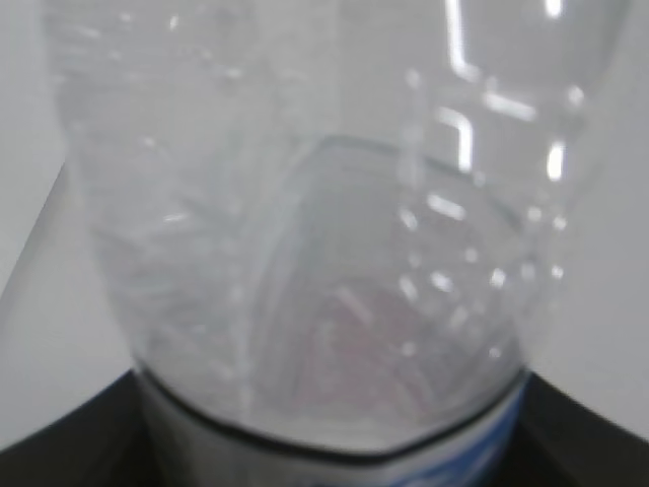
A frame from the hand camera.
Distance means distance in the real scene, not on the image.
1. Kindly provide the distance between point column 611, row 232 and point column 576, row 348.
5.3cm
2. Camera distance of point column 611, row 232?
20.6cm
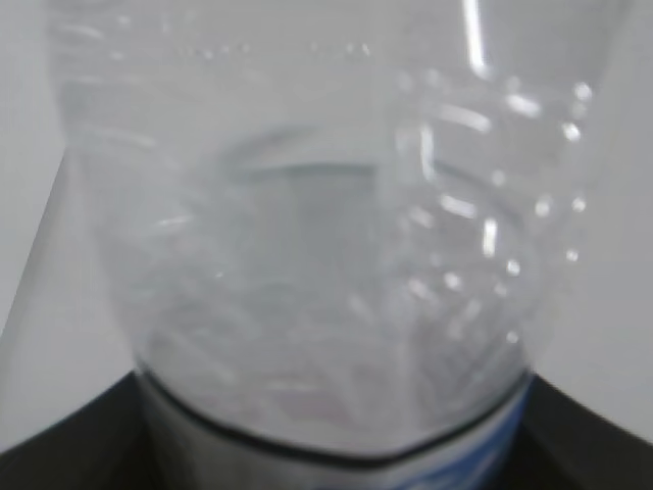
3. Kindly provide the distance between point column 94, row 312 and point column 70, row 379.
5.5cm
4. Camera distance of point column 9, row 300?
44.7cm
